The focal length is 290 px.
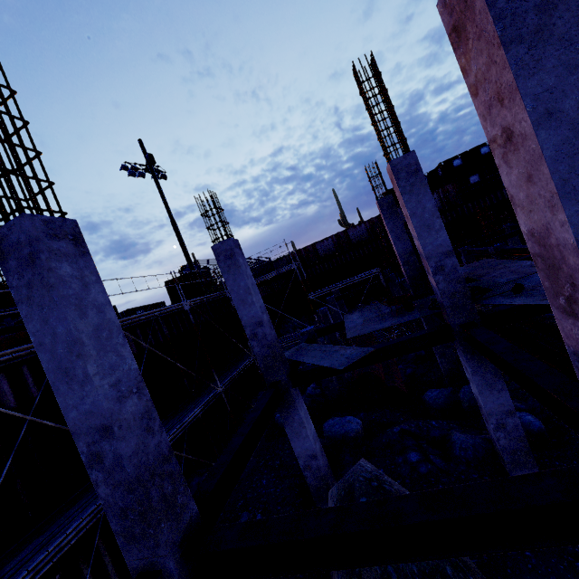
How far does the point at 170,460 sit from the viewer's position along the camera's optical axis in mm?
3631

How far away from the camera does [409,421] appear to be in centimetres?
1052

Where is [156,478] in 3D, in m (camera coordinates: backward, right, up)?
(-3.38, -1.55, -2.20)

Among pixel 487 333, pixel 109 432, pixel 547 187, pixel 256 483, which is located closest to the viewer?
pixel 547 187

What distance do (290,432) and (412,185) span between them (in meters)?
7.18

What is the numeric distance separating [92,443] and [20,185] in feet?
10.9

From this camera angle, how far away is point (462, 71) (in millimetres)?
2488

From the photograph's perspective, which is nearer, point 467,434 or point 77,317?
point 77,317

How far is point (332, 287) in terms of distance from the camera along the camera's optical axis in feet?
51.1

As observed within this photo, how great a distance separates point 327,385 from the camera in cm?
1296

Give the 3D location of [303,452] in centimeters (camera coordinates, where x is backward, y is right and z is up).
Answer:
(-812, 39, -458)

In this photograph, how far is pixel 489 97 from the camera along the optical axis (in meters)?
2.27

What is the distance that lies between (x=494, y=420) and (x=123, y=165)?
22.3 m

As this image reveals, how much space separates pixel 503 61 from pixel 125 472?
16.3 feet

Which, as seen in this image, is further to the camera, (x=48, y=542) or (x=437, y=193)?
(x=437, y=193)

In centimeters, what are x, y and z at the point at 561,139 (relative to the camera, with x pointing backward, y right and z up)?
(-192, 180, 99)

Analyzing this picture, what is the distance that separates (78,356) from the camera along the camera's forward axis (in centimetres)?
312

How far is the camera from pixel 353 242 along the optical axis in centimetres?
3331

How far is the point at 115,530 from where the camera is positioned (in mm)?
3297

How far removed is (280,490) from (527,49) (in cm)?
1070

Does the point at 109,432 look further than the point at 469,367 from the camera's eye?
No

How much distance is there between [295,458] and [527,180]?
10.8m

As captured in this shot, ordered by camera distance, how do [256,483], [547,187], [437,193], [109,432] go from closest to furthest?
[547,187], [109,432], [256,483], [437,193]
